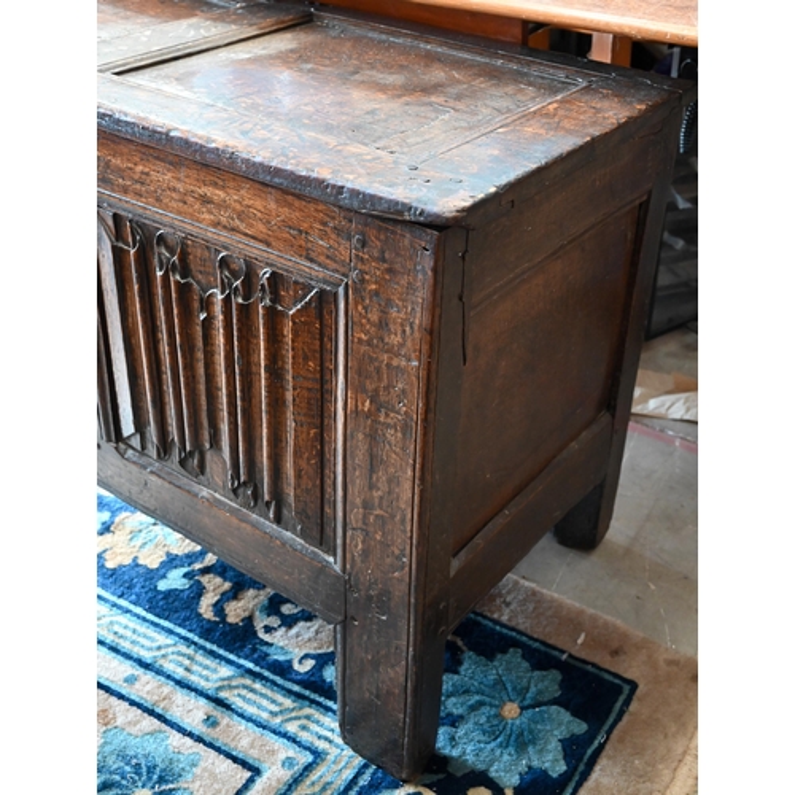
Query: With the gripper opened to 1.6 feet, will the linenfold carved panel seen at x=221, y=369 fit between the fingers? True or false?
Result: True.
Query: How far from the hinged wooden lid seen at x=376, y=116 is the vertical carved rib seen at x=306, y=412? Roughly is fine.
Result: 1 foot.
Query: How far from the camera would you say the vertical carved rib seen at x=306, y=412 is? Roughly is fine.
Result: 6 feet.
